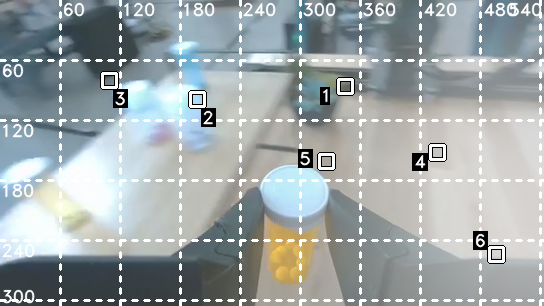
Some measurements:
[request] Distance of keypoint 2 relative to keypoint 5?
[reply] approx 10.3 in
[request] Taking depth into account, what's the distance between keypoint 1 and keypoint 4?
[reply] That's roughly 9.7 in.
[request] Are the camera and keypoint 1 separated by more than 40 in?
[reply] No
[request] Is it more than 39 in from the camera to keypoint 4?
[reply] No
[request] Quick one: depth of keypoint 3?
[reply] Somewhere near 117.7 in.
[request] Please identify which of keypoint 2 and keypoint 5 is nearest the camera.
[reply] The nearer one is keypoint 2.
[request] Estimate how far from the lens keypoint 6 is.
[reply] Somewhere near 12.3 in.
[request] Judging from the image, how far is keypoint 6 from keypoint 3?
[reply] Around 138.0 in.
